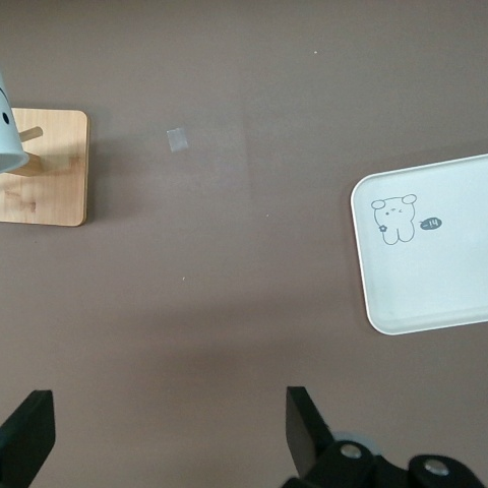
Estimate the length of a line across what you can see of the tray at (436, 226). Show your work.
Actual size ≈ 21.8 cm
Opposite edges: (433, 164), (456, 324)
Apparent size = √((456 − 433)² + (324 − 164)²) = 162 px
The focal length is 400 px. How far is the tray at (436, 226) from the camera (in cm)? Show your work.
Distance from the camera = focal length × actual size / apparent size = 400 × 21.8 / 162 = 53.8 cm
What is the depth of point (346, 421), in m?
0.55
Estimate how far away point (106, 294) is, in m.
0.57
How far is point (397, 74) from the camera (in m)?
0.52
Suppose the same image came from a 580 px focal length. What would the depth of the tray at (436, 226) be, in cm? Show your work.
Distance from the camera = focal length × actual size / apparent size = 580 × 21.8 / 162 = 78.0 cm
